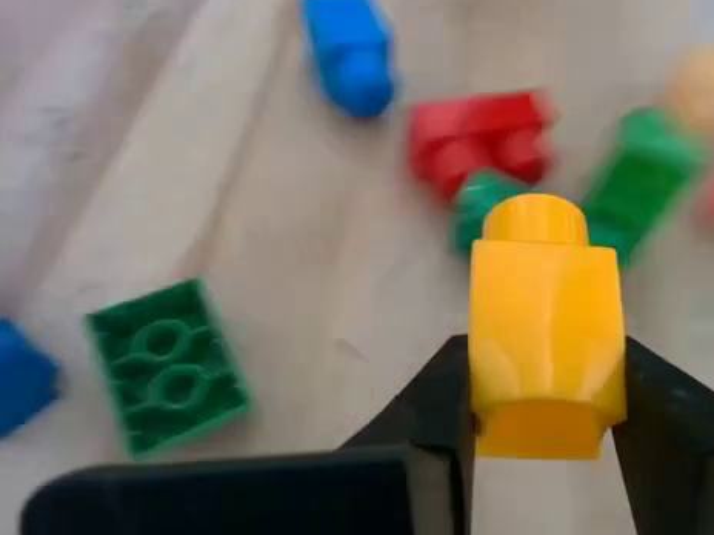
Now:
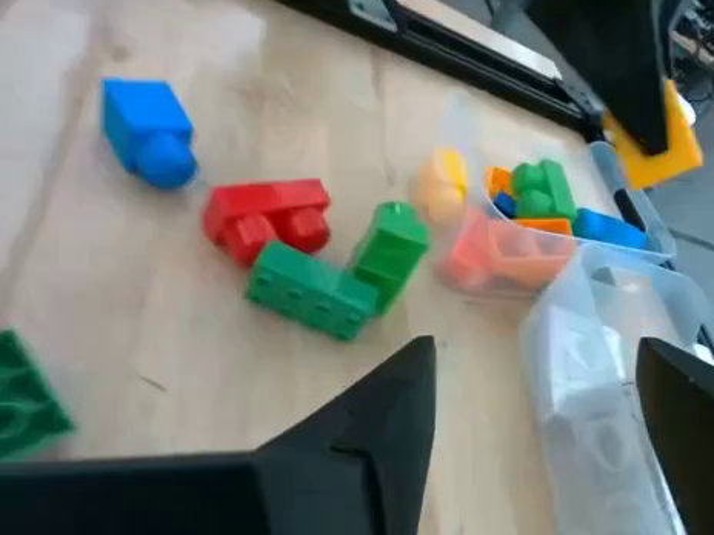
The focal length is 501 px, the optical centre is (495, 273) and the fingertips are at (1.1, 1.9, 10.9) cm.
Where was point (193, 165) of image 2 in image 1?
[390, 85]
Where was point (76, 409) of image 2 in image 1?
[259, 378]
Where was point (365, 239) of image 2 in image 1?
[608, 163]
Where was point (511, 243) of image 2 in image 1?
out of view
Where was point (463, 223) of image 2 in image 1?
out of view
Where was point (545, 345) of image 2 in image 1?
out of view
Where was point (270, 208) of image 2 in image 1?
[476, 129]
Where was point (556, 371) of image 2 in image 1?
out of view
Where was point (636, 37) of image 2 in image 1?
out of view
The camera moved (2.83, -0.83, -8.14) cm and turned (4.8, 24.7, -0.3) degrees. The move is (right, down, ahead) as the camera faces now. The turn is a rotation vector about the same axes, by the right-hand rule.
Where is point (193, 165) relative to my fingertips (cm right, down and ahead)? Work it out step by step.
In image 1: (390, 85)
Lens distortion: small
Without the rotation = (390, 85) rotated by (-4.8, -24.7, 0.3) degrees = (133, 97)
Shift in y = 97 − 165 = -68 px
Pixels from centre = 97 − 273 = -176 px
Depth = (focal length × move down − pixels from centre × move ahead) / shift = (501 × (-0.83) − (-176) × (-8.14)) / (-68) = (-415.83 − 1432.64) / (-68) = -1848.47 / (-68) = 27.2 cm
Right of the camera ≈ -16.6 cm
Down from the camera ≈ -5.9 cm
From the fingertips = (right, down, depth) − fingertips = (-16.6, -5.9, 27.2) − (1.1, 1.9, 10.9) = (-17.7, -7.8, 16.3) cm
Between the fingers? no
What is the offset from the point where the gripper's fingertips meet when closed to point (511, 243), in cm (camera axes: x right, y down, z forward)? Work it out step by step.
In image 1: out of view, so can't triangulate
Depth ≈ 33.6 cm
Right of the camera = (x − centre x) × depth / focal length = (511 − 495) × 33.6 / 501 = 1.1 cm
Down from the camera = (y − centre y) × depth / focal length = (243 − 273) × 33.6 / 501 = -2.0 cm
From the fingertips = (right, down, depth) − fingertips = (1.1, -2.0, 33.6) − (1.1, 1.9, 10.9) = (0.0, -3.9, 22.7) cm
Between the fingers? no
